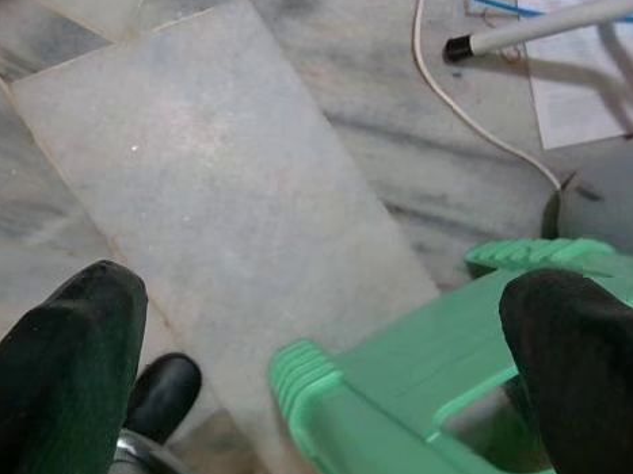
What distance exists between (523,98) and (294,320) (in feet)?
1.33

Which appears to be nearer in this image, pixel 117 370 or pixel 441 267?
pixel 117 370

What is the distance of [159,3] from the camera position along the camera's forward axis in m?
0.62

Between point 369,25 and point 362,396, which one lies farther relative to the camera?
point 369,25

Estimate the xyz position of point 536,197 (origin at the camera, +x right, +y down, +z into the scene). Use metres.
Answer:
(0.279, -0.051, 0.722)

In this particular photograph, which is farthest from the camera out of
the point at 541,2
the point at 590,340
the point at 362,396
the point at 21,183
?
the point at 541,2

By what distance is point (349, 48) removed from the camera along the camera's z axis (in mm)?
673

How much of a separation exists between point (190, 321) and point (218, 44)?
1.066ft

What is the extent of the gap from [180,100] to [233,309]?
9.82 inches

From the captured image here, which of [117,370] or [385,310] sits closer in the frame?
[117,370]

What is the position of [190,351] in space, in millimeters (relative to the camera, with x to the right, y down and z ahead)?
(-146, 133, 626)

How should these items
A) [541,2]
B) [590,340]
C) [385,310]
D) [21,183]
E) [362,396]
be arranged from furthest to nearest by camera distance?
[541,2] > [385,310] > [21,183] > [362,396] > [590,340]

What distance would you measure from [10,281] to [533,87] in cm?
67.4

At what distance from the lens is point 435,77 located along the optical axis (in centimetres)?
69.6

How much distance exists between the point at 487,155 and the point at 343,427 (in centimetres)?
43.2

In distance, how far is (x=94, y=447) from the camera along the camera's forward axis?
74 millimetres

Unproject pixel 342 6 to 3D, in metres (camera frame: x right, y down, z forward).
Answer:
(0.030, -0.279, 0.672)

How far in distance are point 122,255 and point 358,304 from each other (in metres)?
0.28

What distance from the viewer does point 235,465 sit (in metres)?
0.63

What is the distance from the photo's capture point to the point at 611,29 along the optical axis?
74.2cm

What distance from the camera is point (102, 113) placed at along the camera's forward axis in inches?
23.96

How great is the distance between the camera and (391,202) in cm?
68.1

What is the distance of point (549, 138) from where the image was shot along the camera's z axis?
726 millimetres
